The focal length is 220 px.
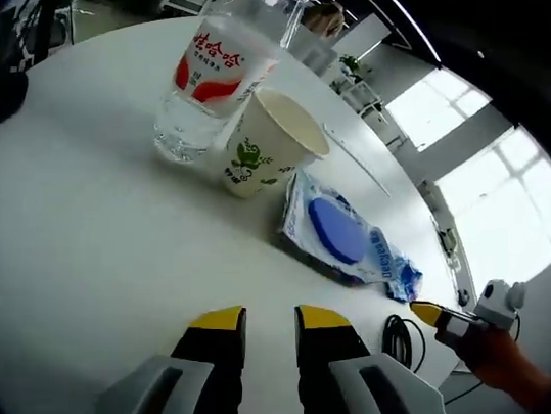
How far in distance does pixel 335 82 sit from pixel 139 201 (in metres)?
3.75

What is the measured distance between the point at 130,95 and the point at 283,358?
0.28m

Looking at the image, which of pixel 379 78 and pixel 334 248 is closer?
pixel 334 248

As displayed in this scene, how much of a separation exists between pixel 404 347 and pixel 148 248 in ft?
1.25

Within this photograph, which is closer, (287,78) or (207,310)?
(207,310)

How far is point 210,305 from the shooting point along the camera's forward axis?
127 millimetres

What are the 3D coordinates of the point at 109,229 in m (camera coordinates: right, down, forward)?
(-0.104, 0.013, 0.106)

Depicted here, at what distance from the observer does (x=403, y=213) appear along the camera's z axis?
600 millimetres

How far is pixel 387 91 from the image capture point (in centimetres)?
397.6

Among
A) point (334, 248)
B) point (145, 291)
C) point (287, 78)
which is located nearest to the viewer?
point (145, 291)

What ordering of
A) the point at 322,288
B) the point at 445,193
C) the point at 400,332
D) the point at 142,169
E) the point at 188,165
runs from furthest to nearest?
the point at 445,193, the point at 400,332, the point at 322,288, the point at 188,165, the point at 142,169

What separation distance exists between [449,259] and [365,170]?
1.51 metres

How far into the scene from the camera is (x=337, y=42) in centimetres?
424.4

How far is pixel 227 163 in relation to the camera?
17.1 centimetres

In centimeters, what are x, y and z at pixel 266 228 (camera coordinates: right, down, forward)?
(-0.8, 1.9, 19.4)

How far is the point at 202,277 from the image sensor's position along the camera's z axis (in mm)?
134

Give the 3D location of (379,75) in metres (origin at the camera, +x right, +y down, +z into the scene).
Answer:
(2.710, -3.434, 4.379)

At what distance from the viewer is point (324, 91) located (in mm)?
712

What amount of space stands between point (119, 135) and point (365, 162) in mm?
556

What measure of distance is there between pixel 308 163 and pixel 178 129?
9.8cm

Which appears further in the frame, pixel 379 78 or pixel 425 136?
pixel 379 78

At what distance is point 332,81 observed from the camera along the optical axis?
305.4 centimetres

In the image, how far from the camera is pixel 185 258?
0.13 m
